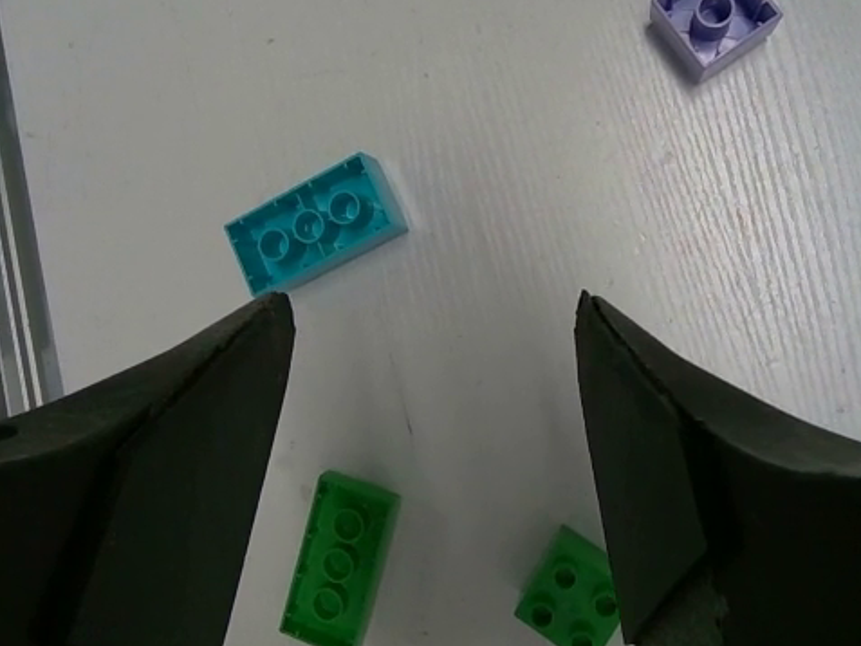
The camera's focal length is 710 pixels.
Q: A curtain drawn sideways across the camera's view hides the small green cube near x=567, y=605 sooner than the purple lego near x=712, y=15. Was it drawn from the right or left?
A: left
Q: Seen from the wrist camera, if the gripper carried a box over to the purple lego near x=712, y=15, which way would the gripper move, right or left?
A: right
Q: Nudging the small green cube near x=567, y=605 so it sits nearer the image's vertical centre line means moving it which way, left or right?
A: left
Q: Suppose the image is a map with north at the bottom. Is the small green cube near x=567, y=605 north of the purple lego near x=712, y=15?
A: yes
